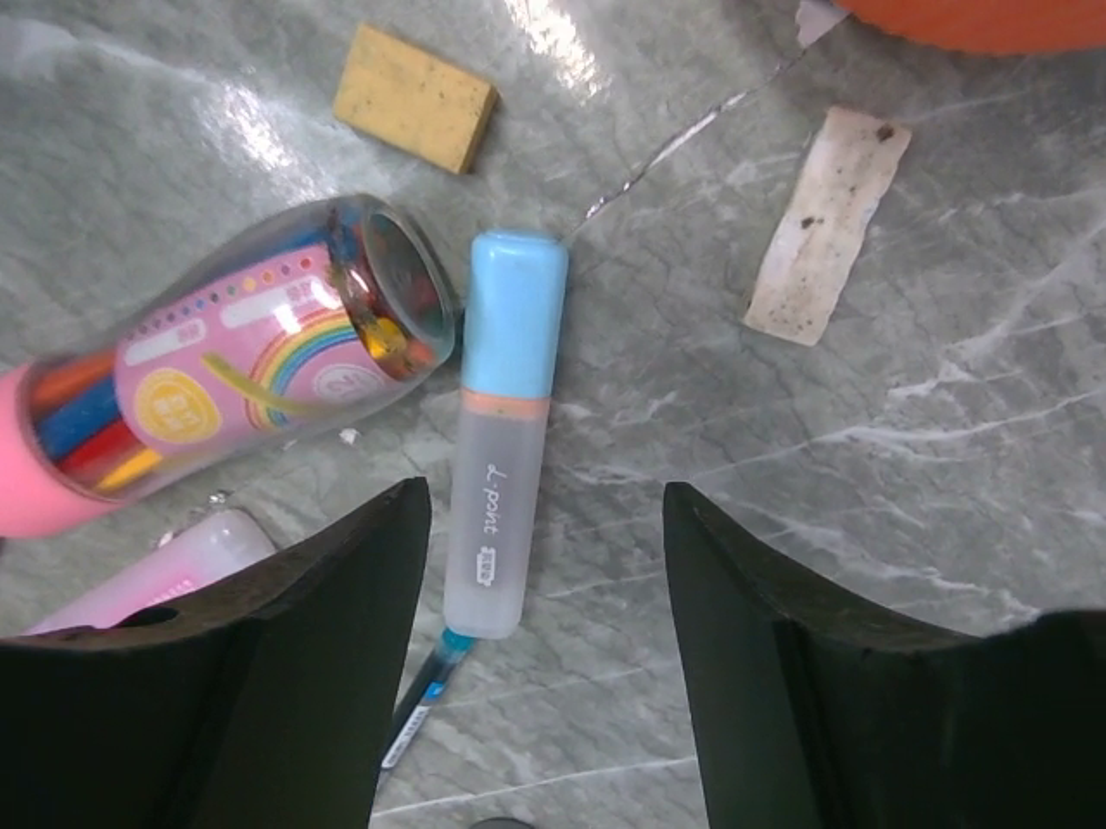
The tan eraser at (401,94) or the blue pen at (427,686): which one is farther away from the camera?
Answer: The blue pen
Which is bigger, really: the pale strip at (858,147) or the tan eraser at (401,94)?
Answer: The pale strip
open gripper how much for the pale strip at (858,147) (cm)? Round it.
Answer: 2 centimetres
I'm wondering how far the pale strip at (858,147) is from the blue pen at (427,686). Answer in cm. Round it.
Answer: 19 centimetres
